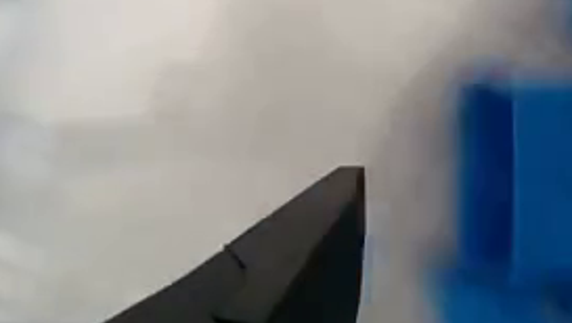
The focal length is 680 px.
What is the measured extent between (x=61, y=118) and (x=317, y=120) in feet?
0.284

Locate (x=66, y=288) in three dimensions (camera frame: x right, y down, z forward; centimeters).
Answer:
(-7.5, 4.3, 25.8)

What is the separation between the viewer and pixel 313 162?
251 mm

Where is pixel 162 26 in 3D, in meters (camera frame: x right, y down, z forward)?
(-0.041, -0.047, 0.238)

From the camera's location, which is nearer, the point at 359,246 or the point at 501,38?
the point at 359,246

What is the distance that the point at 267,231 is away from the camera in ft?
0.272

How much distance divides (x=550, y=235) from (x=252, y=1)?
0.127 m

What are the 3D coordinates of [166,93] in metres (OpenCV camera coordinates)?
(-0.040, -0.024, 0.243)

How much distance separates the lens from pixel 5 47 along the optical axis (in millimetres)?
238

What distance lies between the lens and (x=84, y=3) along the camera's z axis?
235 millimetres

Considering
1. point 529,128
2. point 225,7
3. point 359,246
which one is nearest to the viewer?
point 359,246

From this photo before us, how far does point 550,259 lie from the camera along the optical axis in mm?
210

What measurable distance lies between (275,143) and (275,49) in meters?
0.034

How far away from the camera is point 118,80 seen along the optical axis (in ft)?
0.793

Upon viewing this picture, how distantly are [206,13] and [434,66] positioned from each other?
8.4 centimetres

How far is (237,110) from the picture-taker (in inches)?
9.67

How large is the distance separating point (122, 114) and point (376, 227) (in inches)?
3.91

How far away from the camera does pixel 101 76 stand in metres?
0.241

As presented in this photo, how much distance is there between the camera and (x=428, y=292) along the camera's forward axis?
10.41 inches

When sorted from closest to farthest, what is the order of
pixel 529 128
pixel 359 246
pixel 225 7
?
pixel 359 246, pixel 529 128, pixel 225 7

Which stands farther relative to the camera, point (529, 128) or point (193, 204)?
point (193, 204)

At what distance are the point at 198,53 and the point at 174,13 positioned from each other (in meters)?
0.016

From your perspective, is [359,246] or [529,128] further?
[529,128]
